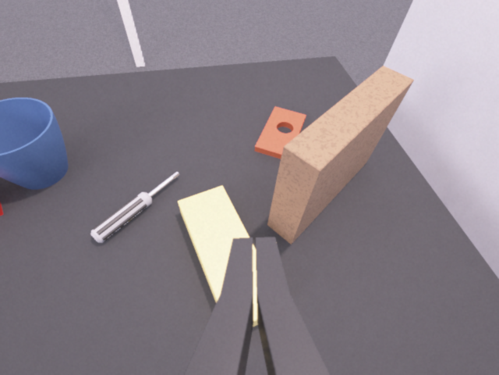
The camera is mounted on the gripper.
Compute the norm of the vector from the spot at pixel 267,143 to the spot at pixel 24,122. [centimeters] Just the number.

30.7

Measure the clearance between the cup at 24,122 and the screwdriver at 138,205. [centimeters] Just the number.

9.2

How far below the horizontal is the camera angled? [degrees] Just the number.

54

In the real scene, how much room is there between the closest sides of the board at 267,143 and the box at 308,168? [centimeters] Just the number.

4.4

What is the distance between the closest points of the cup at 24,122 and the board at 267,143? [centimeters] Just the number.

23.7

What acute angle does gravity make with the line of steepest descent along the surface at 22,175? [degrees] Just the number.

13

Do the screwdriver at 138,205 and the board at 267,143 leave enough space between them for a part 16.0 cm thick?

No

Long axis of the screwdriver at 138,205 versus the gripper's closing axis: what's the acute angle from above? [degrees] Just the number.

50

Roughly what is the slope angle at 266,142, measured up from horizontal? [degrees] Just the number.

0

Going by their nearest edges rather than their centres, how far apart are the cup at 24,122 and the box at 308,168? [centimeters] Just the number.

24.8

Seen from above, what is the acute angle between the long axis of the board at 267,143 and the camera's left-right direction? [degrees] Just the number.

70

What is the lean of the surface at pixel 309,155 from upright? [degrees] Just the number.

90

